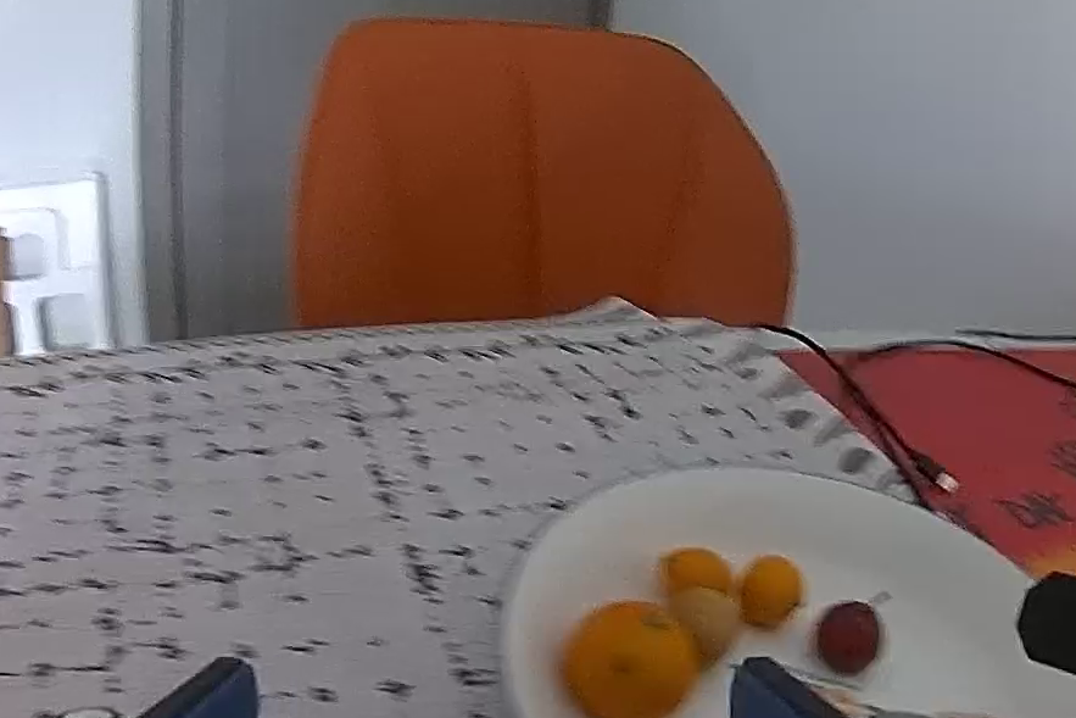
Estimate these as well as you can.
Prompt: Is the orange at <631, 657> small enough across to fit a 9 cm opening? True or false?
Response: True

